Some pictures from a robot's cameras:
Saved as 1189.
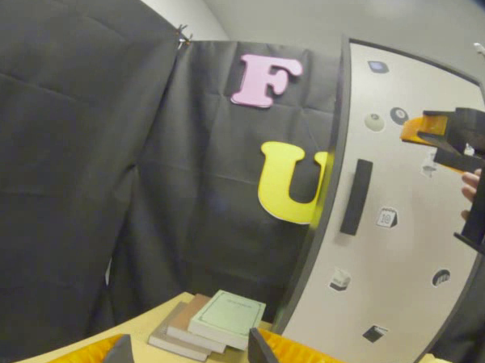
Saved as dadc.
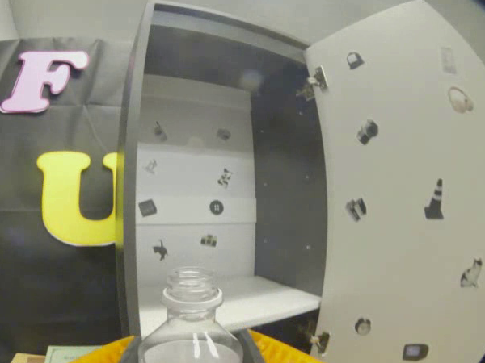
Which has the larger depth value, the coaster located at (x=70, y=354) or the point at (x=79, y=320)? Of the coaster located at (x=70, y=354) and the point at (x=79, y=320), the one with the larger depth is the point at (x=79, y=320).
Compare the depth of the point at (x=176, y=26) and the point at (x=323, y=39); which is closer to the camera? When the point at (x=176, y=26) and the point at (x=323, y=39) are compared by distance to the camera, the closer is the point at (x=176, y=26).
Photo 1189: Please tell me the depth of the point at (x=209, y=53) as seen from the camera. The point at (x=209, y=53) appears at a camera distance of 116.4 cm.
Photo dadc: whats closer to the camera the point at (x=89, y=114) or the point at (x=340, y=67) In the comparison between the point at (x=89, y=114) and the point at (x=340, y=67), the closer to the camera is the point at (x=340, y=67).
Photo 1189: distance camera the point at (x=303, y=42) The distance between the lens and the point at (x=303, y=42) is 249.8 cm.
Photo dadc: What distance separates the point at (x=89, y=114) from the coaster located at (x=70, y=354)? Measured in 3D, the distance from the point at (x=89, y=114) to the coaster located at (x=70, y=354) is 83.7 cm.
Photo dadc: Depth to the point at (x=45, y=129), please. The range from the camera to the point at (x=45, y=129) is 62.3 cm.
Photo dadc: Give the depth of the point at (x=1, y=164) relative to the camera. The range from the camera to the point at (x=1, y=164) is 51.2 cm.
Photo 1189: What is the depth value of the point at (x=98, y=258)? The distance between the lens and the point at (x=98, y=258) is 88.6 cm.
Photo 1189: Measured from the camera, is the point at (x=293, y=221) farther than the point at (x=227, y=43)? No.
